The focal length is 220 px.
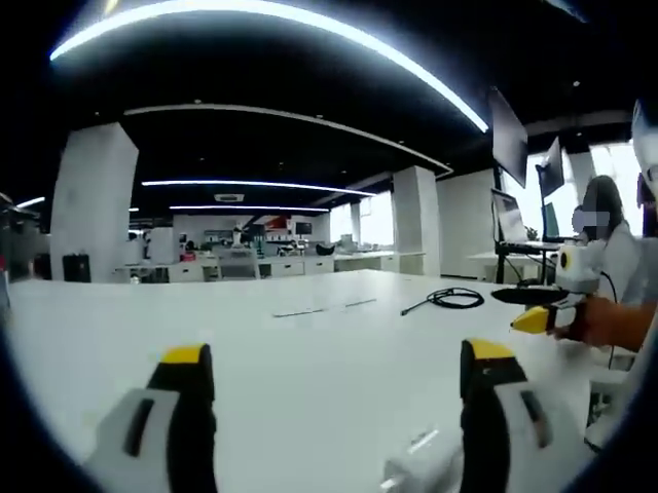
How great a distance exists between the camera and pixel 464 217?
482.2cm

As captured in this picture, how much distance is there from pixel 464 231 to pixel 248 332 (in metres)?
5.696

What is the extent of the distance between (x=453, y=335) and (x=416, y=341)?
74mm

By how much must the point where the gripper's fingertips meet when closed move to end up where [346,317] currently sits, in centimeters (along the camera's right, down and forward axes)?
(3.3, 11.5, 35.2)

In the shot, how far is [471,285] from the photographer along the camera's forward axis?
69.0cm

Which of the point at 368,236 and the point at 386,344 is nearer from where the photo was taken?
the point at 386,344

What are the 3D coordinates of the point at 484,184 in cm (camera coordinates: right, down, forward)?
(369.8, -149.9, 421.1)

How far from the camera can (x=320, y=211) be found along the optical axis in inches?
248.51

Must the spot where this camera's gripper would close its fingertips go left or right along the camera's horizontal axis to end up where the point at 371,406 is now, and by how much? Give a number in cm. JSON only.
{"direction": "right", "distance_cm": 4.2}

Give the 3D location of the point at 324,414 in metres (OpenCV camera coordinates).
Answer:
(-0.009, 0.169, 0.168)

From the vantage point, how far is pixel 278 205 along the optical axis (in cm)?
592.9

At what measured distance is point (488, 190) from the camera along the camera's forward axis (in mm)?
4120

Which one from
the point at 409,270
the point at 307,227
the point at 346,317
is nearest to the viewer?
the point at 346,317

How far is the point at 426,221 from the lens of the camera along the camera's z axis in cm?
446.7

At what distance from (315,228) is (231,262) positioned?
4319 millimetres

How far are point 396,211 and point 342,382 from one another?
5.177m

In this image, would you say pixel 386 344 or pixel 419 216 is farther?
pixel 419 216

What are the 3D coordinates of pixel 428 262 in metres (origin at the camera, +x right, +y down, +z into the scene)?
(2.069, 0.370, 4.427)

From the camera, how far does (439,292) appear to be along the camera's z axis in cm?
60.3

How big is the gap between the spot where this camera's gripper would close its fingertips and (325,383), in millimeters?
156

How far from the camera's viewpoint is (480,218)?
14.416ft

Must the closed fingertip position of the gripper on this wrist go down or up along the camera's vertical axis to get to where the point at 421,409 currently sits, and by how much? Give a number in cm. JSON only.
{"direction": "down", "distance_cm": 11.5}

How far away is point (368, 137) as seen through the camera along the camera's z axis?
3269 mm

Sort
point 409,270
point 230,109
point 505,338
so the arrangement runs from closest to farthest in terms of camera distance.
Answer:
1. point 505,338
2. point 230,109
3. point 409,270

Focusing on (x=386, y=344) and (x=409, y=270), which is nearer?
(x=386, y=344)

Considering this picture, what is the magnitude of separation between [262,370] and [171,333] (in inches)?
9.63

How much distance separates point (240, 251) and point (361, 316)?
1.816 metres
